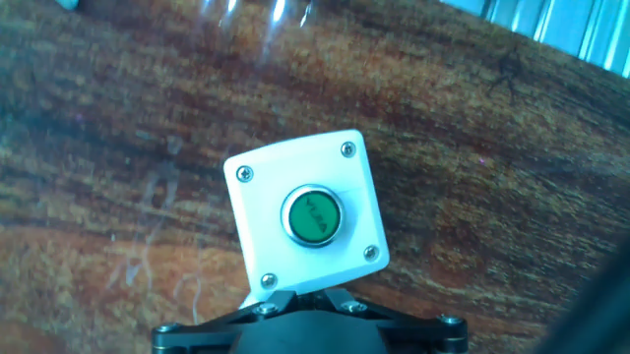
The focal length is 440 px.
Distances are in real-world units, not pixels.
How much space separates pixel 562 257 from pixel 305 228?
0.721ft

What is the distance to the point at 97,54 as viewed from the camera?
0.864 feet

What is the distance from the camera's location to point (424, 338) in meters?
0.114

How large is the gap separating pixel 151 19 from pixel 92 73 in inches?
1.86

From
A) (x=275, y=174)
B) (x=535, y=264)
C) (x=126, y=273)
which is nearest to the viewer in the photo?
(x=275, y=174)

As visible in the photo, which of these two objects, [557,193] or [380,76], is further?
[557,193]

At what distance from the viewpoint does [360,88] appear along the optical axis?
0.292m

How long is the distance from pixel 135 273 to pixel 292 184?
12.8 cm

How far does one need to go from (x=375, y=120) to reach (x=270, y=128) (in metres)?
0.070

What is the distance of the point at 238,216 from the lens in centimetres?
20.9

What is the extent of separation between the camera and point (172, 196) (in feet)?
0.896

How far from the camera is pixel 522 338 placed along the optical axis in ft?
1.037

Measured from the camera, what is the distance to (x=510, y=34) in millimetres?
309

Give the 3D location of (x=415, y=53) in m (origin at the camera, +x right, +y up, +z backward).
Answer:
(0.065, 0.080, -0.298)

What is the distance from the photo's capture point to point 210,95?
275 millimetres

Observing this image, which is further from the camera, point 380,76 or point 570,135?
point 570,135

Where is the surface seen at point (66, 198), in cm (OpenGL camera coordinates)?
(-14.8, -1.5, -26.2)

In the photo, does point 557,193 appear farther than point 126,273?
Yes

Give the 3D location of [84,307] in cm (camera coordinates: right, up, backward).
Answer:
(-13.9, -8.0, -26.5)

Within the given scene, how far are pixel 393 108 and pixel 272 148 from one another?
11.7cm

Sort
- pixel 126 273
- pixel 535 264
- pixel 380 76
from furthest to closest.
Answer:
pixel 535 264, pixel 380 76, pixel 126 273

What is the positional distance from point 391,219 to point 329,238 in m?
0.104

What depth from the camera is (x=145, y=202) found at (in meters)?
0.270
